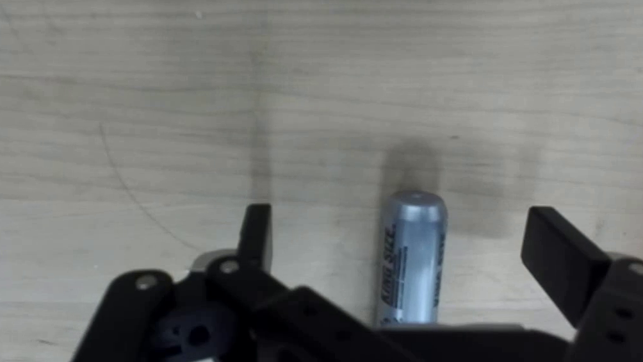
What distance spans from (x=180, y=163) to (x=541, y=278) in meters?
0.124

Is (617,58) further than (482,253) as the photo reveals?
No

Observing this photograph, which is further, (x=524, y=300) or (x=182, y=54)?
(x=524, y=300)

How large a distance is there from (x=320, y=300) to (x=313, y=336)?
1.1 centimetres

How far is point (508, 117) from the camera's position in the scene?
6.31 inches

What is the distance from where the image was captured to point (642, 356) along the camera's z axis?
82 mm

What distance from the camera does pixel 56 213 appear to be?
164 millimetres

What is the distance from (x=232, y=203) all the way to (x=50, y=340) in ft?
0.303

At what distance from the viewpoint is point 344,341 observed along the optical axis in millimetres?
84

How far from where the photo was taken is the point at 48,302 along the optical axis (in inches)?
6.89

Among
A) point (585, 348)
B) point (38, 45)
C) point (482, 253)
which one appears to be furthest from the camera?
point (482, 253)

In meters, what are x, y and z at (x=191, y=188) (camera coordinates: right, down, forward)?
(-0.045, 0.003, 0.163)

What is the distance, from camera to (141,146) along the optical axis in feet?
0.515

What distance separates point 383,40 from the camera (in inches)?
5.89

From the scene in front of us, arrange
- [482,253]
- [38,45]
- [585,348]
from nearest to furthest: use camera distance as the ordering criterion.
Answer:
1. [585,348]
2. [38,45]
3. [482,253]

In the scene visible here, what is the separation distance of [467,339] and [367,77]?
8.9cm

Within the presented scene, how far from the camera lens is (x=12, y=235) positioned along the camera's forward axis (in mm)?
165

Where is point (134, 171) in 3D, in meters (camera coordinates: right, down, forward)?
(-0.064, -0.003, 0.160)

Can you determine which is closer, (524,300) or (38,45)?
(38,45)

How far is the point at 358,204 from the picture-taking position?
16.8 centimetres

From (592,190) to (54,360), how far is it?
213 mm

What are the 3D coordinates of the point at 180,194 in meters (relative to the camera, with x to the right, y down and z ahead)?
(-0.050, 0.005, 0.164)

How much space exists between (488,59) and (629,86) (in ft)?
0.162
